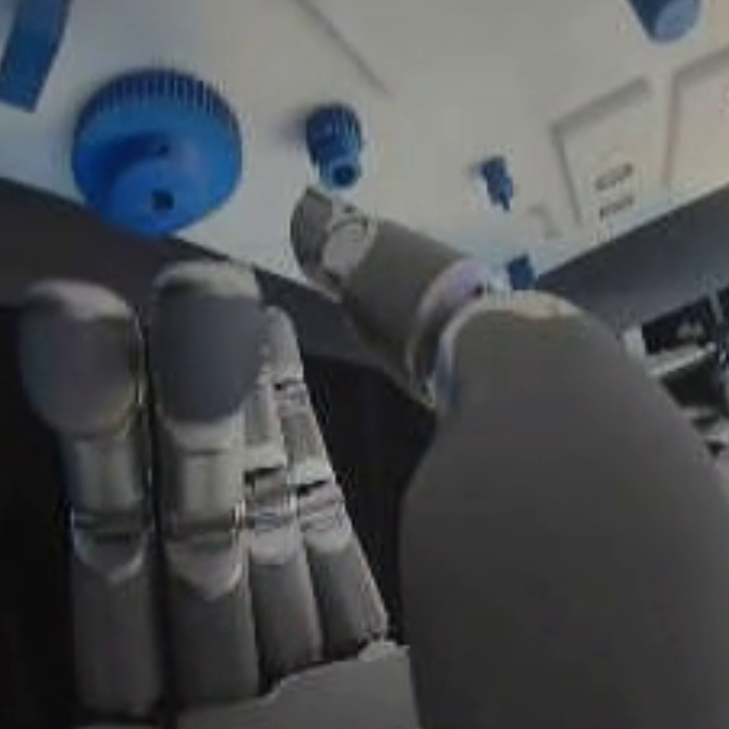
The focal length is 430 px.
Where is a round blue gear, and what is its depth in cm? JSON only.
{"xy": [153, 143], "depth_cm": 11.6}
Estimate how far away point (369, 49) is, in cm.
12.0
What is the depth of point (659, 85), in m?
0.165
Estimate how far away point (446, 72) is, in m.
0.141
